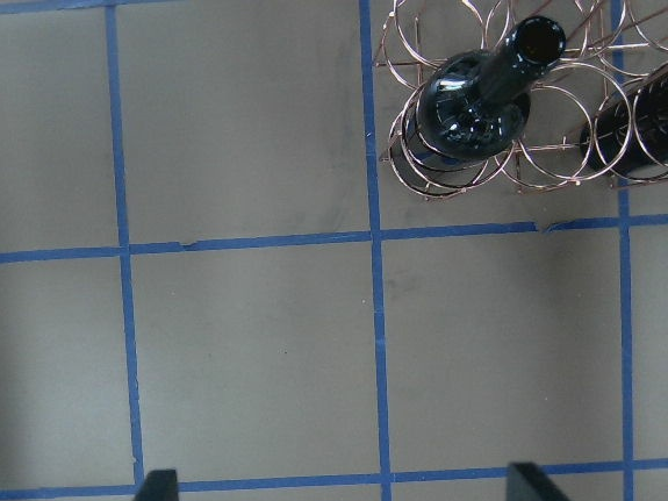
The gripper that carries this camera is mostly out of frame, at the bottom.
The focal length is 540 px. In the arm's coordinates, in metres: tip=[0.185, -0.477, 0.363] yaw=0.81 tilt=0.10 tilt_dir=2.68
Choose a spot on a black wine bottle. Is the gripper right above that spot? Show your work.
Black wine bottle: pixel (471, 113)
Spot straight below the gripper: (323, 339)
Gap right in the picture: about 0.092 m
Gap up in the picture: about 0.161 m
Picture right, in the arm's axes = (cos(yaw), sin(yaw)) = (cos(0.81), sin(0.81)) = (0.689, 0.724)
Picture up, in the arm's axes = (-sin(yaw), cos(yaw)) = (-0.724, 0.689)
Move = gap right * picture right + gap up * picture up = 0.092 * (0.689, 0.724) + 0.161 * (-0.724, 0.689) = (-0.053, 0.178) m
Goal = tip + move = (0.185, -0.477) + (-0.053, 0.178) = (0.132, -0.299) m
Distance to move = sqrt((-0.053)^2 + 0.178^2) = 0.186 m
Lined up (within 0.02 m)? 0.186 >= 0.02, so no
